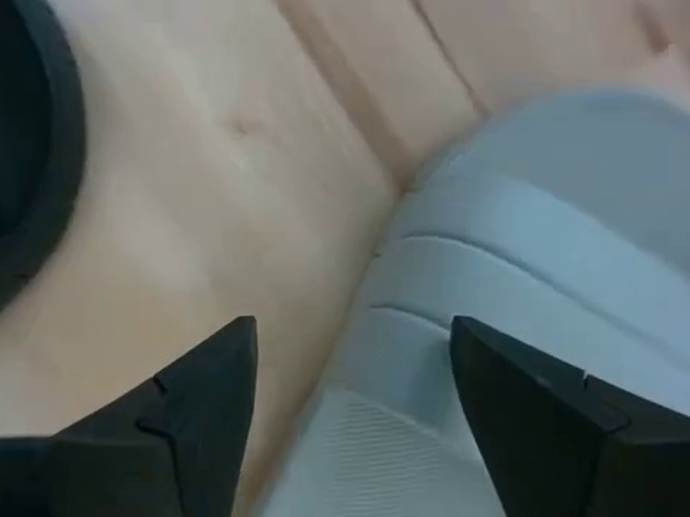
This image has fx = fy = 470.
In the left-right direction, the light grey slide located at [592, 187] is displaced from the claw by 87 millimetres right.
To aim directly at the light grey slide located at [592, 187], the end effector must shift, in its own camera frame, up.
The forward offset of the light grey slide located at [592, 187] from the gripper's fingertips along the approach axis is 68 millimetres.
